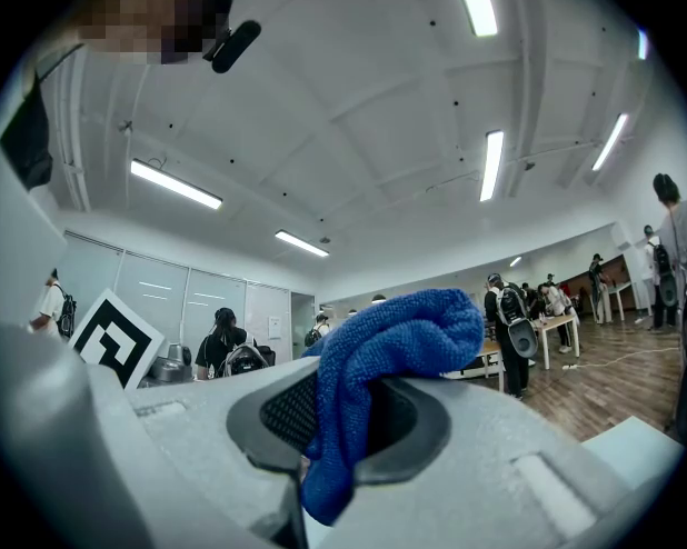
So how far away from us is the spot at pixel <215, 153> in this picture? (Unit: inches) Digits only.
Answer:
70.2
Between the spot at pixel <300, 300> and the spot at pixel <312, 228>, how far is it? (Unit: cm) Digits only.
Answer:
196.2
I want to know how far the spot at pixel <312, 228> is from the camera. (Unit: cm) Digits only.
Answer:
366.6
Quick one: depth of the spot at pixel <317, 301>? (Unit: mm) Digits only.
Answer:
4778
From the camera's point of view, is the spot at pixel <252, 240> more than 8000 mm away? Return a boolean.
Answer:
false
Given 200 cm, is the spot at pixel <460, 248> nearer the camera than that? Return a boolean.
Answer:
false
